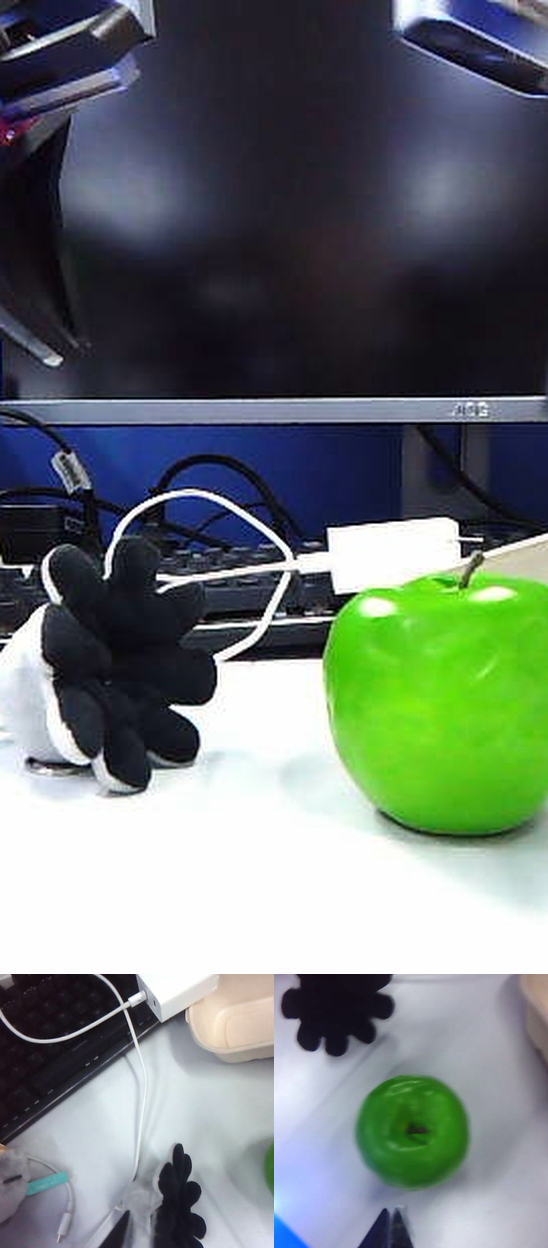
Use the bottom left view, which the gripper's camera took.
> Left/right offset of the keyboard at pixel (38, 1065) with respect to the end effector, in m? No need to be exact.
left 0.11
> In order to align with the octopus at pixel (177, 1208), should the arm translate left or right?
right
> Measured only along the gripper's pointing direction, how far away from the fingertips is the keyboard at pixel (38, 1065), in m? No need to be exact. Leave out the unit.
0.17
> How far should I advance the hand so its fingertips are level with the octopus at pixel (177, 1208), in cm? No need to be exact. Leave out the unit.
7
